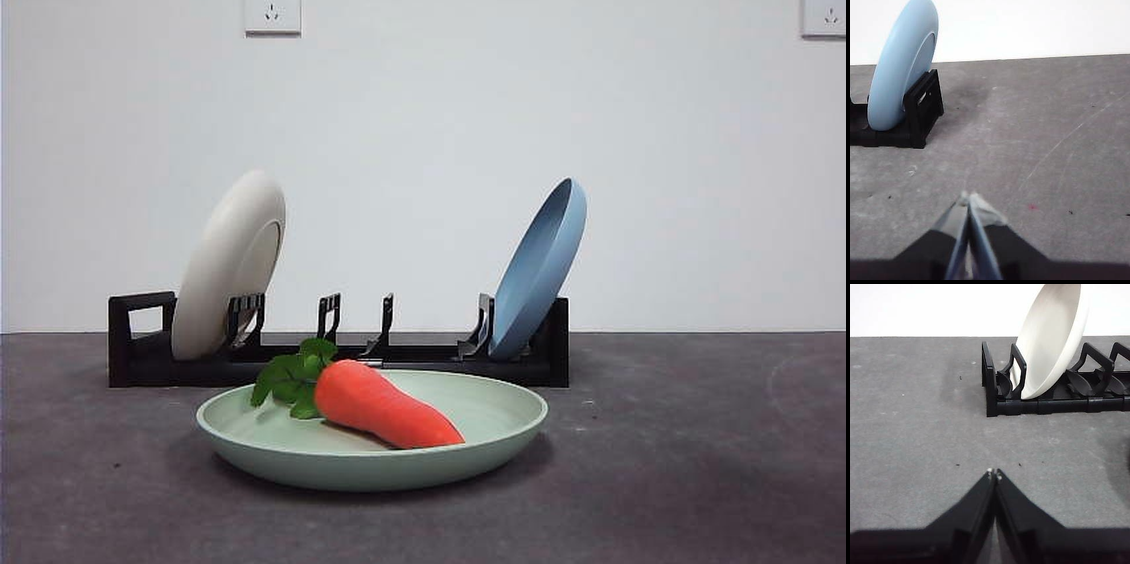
Is the rack at 851,127 more than 800mm from where the picture was taken? Return a boolean.
false
Distance of the spot at 979,85 from the lens?
Relative to the camera, the spot at 979,85 sits at a depth of 620mm.
Between the rack at 851,127 and the spot at 979,85, what's the distance?
A straight line from the rack at 851,127 to the spot at 979,85 would be 267mm long.
Guess how far the spot at 1063,1 is from the lens.
The depth of the spot at 1063,1 is 685mm.
